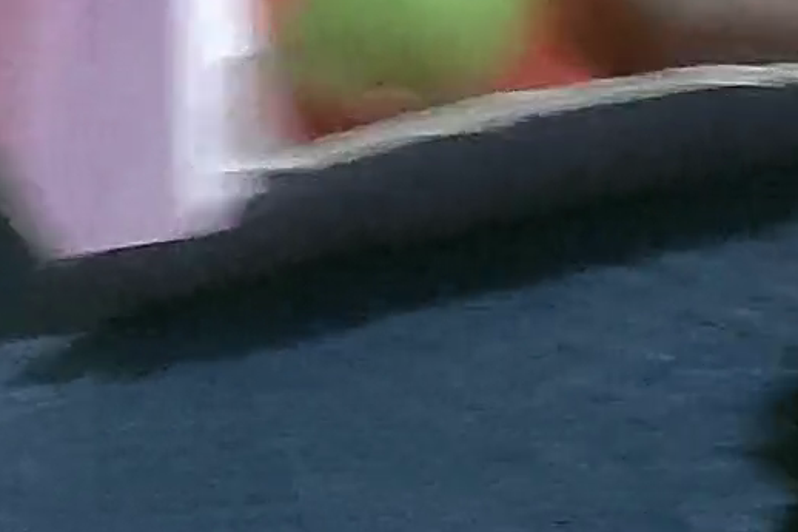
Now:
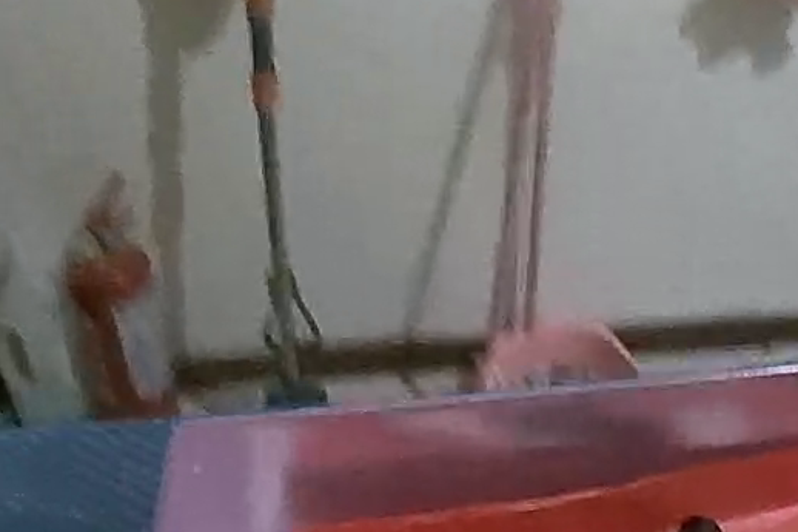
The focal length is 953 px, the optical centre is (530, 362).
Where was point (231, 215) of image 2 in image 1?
out of view
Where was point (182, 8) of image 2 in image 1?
out of view
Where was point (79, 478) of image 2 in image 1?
out of view
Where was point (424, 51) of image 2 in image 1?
out of view
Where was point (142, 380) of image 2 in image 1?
hidden
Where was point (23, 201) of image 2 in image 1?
out of view
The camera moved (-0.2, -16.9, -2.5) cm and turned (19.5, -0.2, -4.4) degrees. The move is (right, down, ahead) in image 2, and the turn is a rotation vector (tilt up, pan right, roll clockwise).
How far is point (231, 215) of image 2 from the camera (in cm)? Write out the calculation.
Match in image 1: out of view, so can't triangulate
Estimated depth: about 135.7 cm
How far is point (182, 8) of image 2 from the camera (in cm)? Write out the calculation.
Match in image 1: out of view, so can't triangulate
Estimated depth: about 115.6 cm
